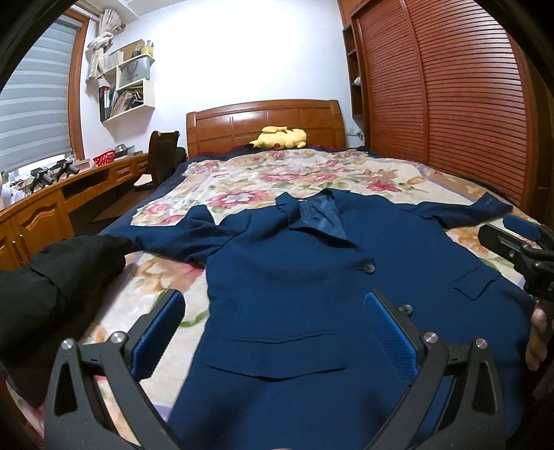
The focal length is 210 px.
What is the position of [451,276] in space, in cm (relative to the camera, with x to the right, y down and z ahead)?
(25.7, 6.8, 22.5)

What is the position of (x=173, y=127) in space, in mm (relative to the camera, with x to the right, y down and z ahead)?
(-970, -976, 1703)

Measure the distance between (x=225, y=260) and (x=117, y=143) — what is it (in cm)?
227.2

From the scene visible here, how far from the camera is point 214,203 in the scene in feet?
2.249

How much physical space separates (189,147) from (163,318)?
1935mm

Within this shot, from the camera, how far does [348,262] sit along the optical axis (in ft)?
0.967

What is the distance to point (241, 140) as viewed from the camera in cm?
172.8

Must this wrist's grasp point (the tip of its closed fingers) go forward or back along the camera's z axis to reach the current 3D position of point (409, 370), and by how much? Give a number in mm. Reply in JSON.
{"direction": "back", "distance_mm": 76}

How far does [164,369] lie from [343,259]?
0.903 ft

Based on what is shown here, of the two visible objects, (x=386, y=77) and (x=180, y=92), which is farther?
(x=180, y=92)

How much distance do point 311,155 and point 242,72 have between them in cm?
109.2

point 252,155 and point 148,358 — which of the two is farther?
point 252,155

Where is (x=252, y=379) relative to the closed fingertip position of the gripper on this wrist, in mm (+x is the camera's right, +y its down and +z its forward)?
(-20, 96, 22)

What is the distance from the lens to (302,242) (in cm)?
38.8

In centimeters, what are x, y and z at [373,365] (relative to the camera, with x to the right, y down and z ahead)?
(9.0, 12.4, 15.1)

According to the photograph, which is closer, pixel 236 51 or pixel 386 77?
pixel 386 77

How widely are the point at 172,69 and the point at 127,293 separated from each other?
2150 mm

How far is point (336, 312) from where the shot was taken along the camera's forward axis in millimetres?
224

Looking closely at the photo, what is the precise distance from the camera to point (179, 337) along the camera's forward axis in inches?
8.53

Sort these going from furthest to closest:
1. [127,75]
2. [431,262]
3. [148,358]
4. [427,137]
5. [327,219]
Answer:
[127,75], [427,137], [327,219], [431,262], [148,358]

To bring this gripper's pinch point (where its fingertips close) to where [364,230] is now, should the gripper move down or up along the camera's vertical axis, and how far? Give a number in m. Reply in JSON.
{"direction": "up", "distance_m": 0.034}

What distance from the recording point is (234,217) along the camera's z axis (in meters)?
0.429

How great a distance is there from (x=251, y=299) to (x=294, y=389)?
13.4cm

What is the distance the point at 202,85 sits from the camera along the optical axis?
157.5cm

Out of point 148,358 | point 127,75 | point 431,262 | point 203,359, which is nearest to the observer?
point 148,358

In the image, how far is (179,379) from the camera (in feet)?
0.520

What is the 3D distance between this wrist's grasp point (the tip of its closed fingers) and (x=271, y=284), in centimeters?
15.0
